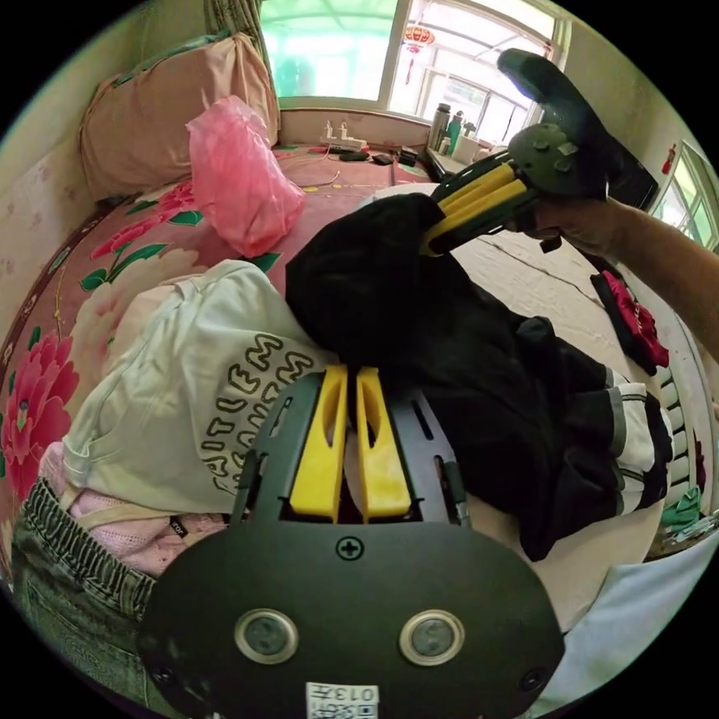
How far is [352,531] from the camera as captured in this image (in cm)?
4.7

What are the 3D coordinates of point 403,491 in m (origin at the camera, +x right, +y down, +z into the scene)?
(0.014, 0.040, 0.063)

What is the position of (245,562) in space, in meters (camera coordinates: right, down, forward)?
(-0.027, 0.048, 0.037)

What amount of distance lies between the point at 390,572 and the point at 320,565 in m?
0.016

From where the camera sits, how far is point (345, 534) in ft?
0.152

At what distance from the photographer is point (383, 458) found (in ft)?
0.241

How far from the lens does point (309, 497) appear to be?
0.198 ft

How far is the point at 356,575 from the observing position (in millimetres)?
38

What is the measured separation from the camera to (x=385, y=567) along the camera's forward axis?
4.0 cm

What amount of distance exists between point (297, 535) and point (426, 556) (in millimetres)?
32

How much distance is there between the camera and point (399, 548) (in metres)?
0.043

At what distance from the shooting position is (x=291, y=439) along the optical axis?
7.8cm

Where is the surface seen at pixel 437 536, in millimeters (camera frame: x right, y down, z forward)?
(20, 44, 45)

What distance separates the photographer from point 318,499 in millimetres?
60
